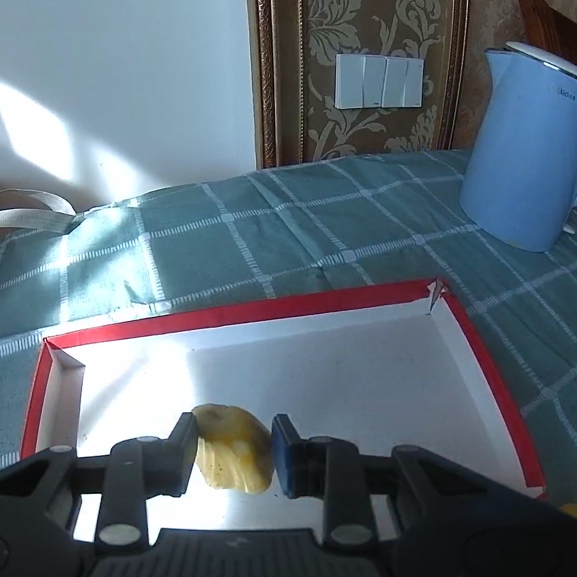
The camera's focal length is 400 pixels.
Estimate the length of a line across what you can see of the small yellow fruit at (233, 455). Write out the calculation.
Physical size ≈ 3.1 cm
Opposite edges: (231, 405), (235, 490)
Size in the image = sqrt((235 - 231)^2 + (490 - 405)^2) = 85 px
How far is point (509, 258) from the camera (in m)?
0.361
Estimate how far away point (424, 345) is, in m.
0.285
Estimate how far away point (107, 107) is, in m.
0.499
